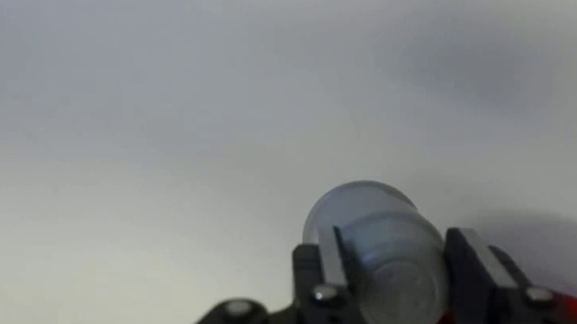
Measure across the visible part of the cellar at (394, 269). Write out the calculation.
Physical span: about 5.3 cm
Endpoints: (325, 195), (440, 317)
Apparent span = sqrt((440 - 325)^2 + (317 - 195)^2) = 168 px
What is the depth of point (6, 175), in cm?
40.8
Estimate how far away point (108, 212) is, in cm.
39.7
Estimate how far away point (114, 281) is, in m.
0.407
